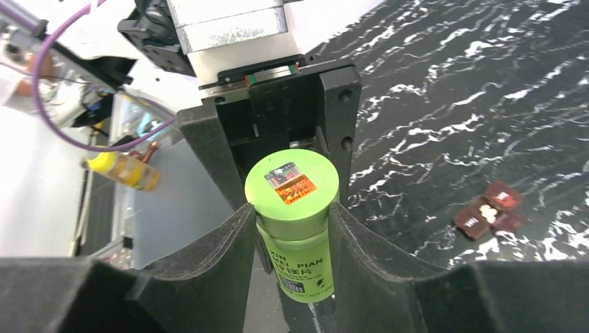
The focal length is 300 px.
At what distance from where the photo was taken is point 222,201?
688 mm

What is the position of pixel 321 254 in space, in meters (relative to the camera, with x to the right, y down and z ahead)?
(0.015, 0.048, 0.169)

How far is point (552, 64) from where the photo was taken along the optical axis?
0.472 metres

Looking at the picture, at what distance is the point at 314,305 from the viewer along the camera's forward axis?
1.624 feet

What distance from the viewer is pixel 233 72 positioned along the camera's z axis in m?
0.164

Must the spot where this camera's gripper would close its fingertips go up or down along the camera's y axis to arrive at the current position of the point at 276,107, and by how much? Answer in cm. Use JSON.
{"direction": "up", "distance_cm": 5.6}

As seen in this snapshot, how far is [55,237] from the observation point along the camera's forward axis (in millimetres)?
2109

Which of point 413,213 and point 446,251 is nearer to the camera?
point 446,251

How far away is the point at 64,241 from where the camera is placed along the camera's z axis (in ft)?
7.068

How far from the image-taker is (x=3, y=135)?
2.072 meters

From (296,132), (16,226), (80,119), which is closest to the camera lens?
(296,132)

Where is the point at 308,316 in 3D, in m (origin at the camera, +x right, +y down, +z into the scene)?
(0.023, 0.242, 0.492)

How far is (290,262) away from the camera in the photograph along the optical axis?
0.170 metres

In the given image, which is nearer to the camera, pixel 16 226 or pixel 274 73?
pixel 274 73

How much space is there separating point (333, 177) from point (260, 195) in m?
0.039

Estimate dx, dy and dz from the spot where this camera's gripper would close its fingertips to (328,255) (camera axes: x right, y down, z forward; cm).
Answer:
(2.1, 3.1, 2.5)

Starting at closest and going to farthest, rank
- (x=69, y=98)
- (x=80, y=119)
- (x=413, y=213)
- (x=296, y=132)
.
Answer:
(x=296, y=132) → (x=413, y=213) → (x=69, y=98) → (x=80, y=119)

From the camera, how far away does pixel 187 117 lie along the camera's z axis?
0.501 ft

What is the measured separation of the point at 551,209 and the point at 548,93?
18.7cm

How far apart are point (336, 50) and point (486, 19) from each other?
30.3cm

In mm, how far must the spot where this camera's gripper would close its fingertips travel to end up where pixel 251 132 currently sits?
73

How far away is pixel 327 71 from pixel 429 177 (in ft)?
1.282

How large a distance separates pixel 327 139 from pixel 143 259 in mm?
722

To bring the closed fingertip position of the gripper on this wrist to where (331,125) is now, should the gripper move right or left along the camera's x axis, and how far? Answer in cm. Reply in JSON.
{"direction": "right", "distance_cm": 2.3}

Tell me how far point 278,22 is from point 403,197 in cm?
43.8

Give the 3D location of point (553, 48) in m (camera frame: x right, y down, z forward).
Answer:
(0.418, -0.196, 0.481)

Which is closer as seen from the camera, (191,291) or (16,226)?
(191,291)
